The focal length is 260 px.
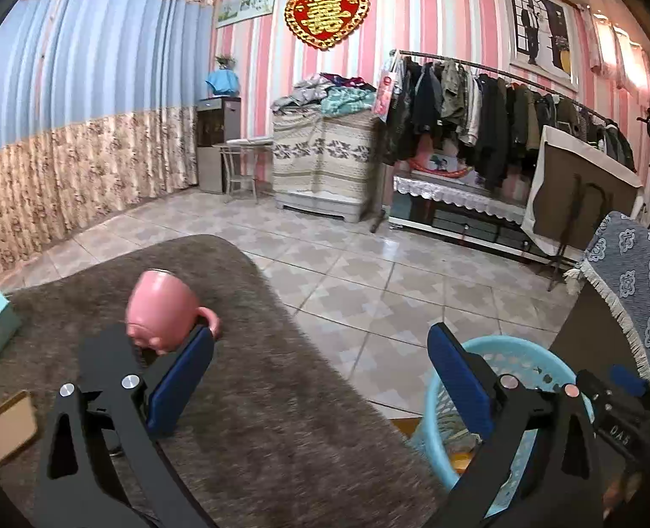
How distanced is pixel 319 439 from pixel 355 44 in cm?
249.4

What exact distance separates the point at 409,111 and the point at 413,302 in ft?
3.728

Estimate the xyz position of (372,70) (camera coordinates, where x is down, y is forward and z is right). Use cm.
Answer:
(-159.2, 171.8, 40.9)

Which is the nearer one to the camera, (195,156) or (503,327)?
(503,327)

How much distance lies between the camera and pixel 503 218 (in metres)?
1.562

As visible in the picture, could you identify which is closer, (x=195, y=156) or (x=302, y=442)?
(x=302, y=442)

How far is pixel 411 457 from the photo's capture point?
165 mm

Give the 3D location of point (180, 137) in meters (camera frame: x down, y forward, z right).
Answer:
(-1.301, 2.190, -1.497)

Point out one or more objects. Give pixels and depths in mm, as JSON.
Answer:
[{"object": "pink mug", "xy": [162, 311], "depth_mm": 214}, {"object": "brown fuzzy cloth", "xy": [277, 430], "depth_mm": 180}, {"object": "basket", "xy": [515, 353], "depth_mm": 275}]

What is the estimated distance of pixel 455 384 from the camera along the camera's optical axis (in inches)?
3.23

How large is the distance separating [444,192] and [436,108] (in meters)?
0.581

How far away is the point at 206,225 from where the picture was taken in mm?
1754

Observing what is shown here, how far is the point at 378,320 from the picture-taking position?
104.0 cm

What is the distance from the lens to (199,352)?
3.68 inches

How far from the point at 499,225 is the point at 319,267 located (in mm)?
1346

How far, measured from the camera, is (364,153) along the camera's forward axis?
1.694 metres

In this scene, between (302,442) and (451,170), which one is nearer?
(302,442)

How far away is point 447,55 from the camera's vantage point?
1424 millimetres
